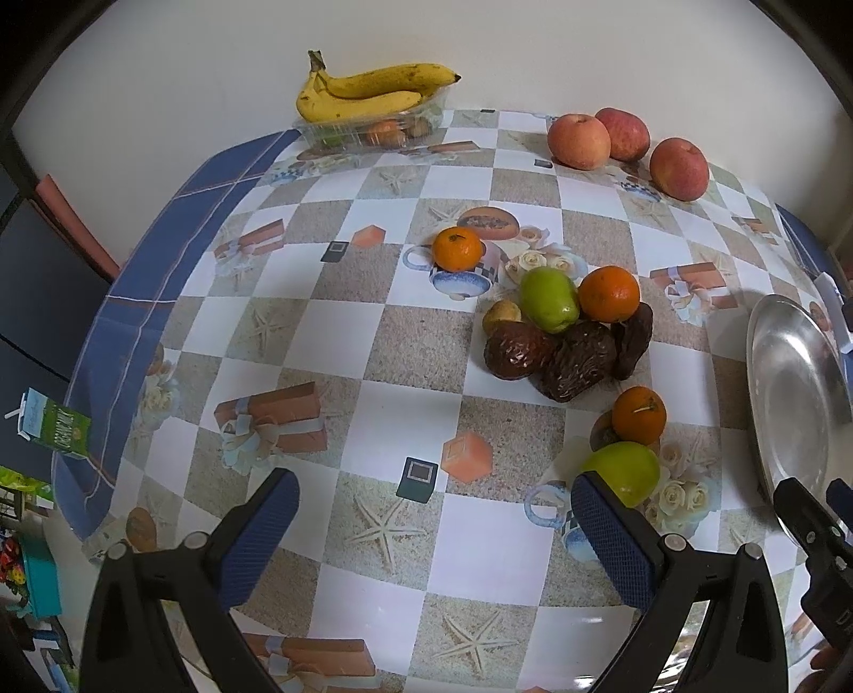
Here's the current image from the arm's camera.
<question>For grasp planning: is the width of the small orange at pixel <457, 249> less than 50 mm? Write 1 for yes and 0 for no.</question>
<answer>1</answer>
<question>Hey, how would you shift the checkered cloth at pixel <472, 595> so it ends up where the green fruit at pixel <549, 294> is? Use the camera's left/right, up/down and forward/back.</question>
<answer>50 mm to the right / 179 mm up / 34 mm forward</answer>
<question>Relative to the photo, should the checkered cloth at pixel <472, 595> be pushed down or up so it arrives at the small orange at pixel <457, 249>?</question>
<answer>up</answer>
